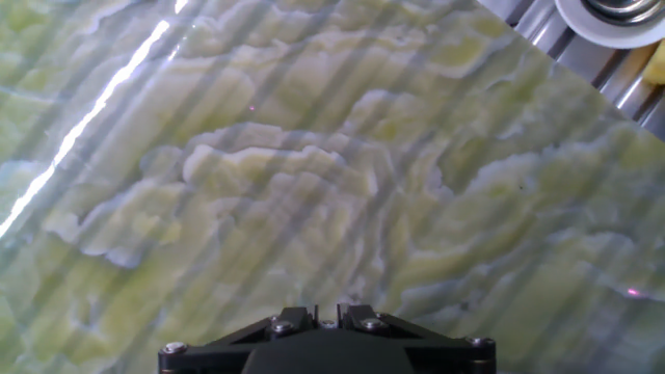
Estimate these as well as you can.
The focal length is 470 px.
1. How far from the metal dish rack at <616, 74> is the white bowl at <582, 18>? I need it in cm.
It's about 5.1 cm.
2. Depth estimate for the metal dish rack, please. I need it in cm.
Roughly 34.0 cm from the viewpoint.
